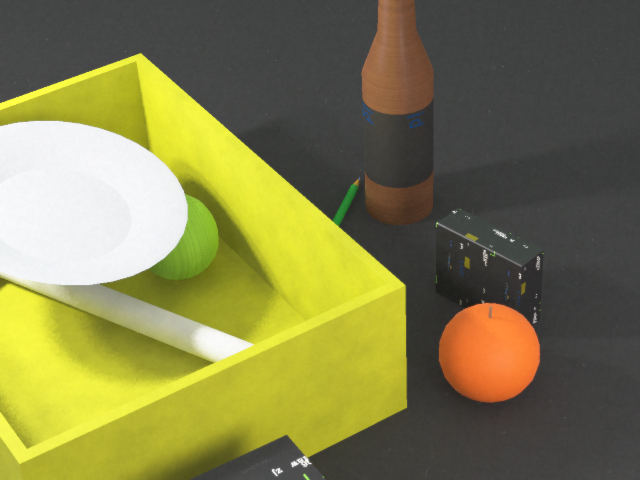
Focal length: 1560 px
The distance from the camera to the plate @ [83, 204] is 127 cm.
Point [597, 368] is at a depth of 121 cm.
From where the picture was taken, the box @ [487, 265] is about 123 cm away.
